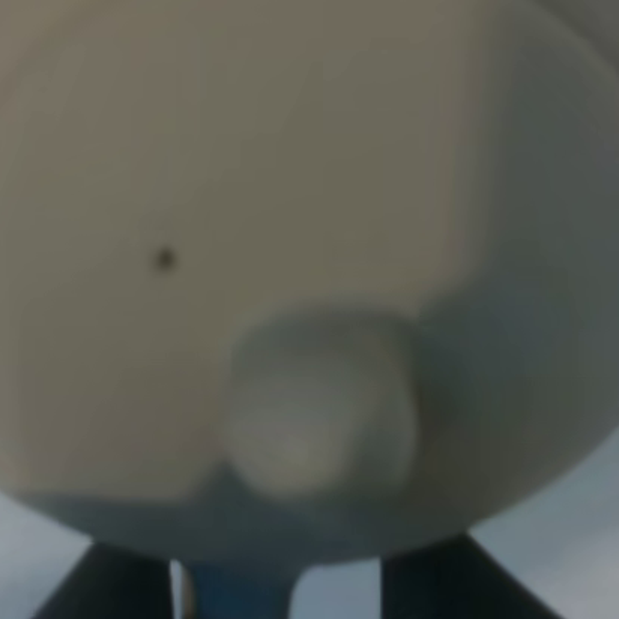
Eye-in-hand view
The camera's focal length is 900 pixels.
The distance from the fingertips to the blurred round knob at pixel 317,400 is 5.5 cm.
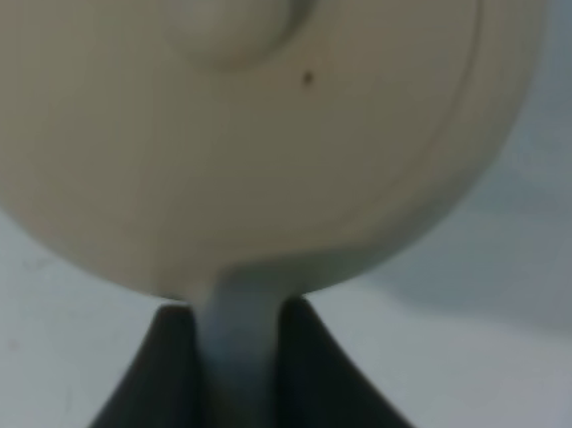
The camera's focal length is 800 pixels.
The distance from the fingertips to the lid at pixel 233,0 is 5.1 cm.
